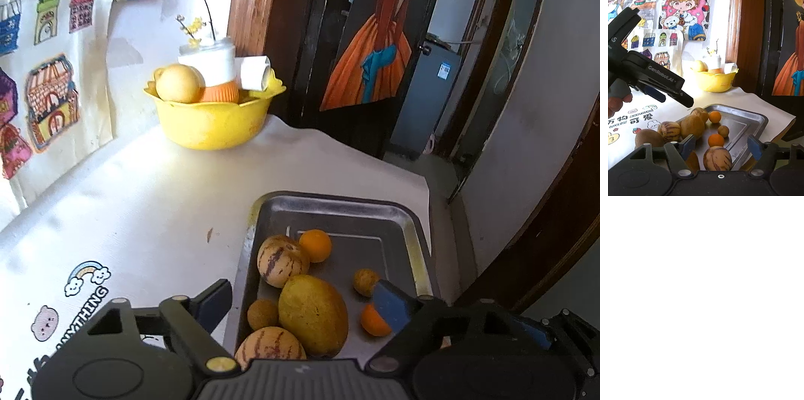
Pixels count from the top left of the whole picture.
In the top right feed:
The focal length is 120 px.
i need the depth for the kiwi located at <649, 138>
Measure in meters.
0.208 meters.
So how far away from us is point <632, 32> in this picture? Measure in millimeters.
381 millimeters.
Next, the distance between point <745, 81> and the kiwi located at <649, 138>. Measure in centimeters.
59.1 centimeters.
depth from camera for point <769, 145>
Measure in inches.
3.2 inches.
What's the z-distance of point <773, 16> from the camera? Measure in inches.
21.9 inches.
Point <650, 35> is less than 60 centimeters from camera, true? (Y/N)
Y.
